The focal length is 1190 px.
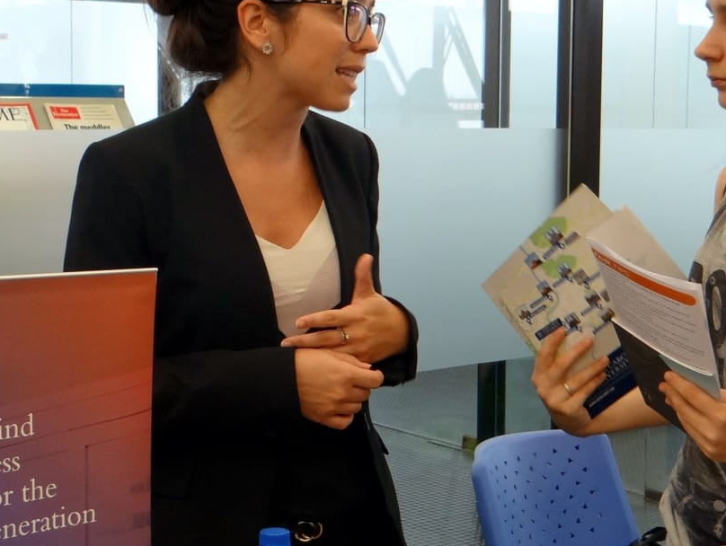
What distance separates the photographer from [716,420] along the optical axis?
1.62 metres

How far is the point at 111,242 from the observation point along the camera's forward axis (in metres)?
1.77

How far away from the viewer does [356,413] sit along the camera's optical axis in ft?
6.23

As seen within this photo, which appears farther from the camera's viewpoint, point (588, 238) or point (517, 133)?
point (517, 133)

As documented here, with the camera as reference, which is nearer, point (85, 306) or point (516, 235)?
point (85, 306)

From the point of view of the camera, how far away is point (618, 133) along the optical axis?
3618mm

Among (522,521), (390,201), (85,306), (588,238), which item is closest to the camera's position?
(85,306)

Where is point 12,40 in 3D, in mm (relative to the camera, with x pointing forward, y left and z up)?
(2598, 753, 501)

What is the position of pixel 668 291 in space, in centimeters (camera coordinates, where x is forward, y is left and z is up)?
(145, -38, -2)

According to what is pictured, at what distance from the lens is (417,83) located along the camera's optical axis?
3.23 meters

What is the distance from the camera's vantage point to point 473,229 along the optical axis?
11.0 ft

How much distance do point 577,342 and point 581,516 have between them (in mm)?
1049

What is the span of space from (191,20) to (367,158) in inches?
15.1

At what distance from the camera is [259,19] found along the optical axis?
1942mm

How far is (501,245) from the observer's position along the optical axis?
341 cm

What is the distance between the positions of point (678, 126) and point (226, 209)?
90.5 inches

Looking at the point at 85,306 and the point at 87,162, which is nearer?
the point at 85,306

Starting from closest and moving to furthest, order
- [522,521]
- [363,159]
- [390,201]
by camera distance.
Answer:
[363,159] → [522,521] → [390,201]

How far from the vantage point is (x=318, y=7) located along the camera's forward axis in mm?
1931

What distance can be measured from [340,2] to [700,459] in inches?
36.5

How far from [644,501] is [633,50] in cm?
153

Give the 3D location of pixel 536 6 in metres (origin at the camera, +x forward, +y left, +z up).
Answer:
(3.43, -0.51, 0.78)

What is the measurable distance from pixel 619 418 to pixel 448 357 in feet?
4.27
